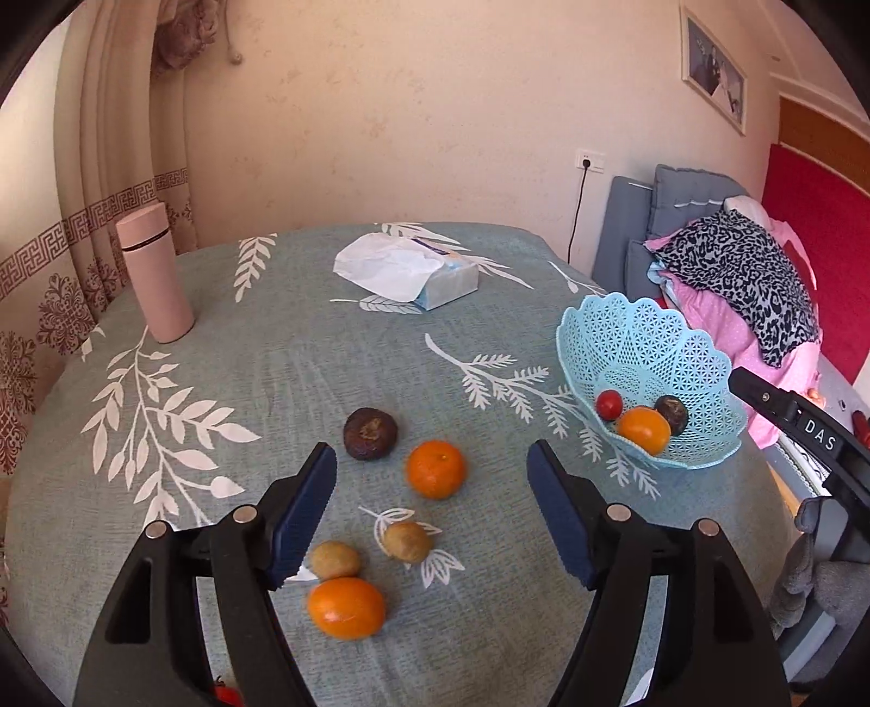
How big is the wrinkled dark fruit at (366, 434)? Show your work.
Actual size ≈ 4.0 cm
Opposite edges: (342, 434), (398, 434)
Size in the image = 398 − 342 = 56 px
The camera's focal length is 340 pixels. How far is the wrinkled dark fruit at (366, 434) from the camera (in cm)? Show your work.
Depth = focal length × actual size / size in the image = 340 × 4.0 / 56 = 24.3 cm
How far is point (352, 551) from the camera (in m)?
0.167
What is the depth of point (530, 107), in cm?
95.9
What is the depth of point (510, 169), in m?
1.102
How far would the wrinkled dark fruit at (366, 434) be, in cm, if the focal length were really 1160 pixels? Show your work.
Depth = focal length × actual size / size in the image = 1160 × 4.0 / 56 = 82.9 cm
